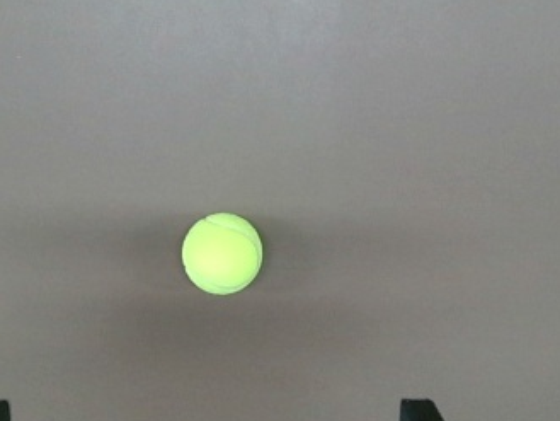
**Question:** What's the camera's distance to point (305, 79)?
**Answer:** 0.544 m

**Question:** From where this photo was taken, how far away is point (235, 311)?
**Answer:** 0.585 m

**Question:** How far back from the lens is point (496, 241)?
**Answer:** 0.583 m

